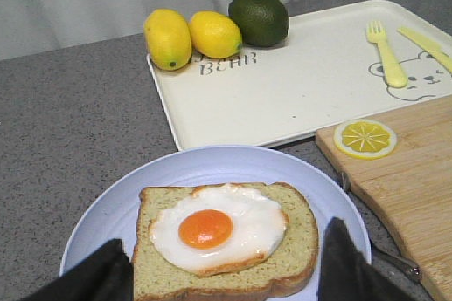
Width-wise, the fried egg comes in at 4.1in.
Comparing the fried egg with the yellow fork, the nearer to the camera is the fried egg.
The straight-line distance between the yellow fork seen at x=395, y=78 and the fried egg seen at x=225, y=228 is 12.1in.
